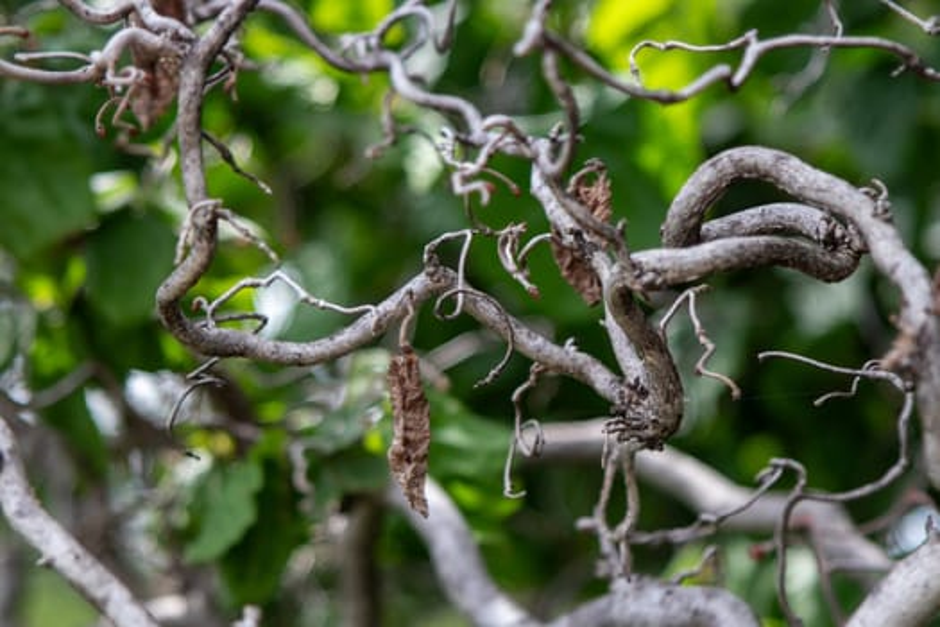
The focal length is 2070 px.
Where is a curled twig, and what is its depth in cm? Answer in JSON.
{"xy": [700, 339], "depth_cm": 73.4}
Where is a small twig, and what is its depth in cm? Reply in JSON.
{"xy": [271, 282], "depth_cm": 78.0}
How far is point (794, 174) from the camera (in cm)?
71.1
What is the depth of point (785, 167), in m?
0.716
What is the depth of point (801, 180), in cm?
70.8
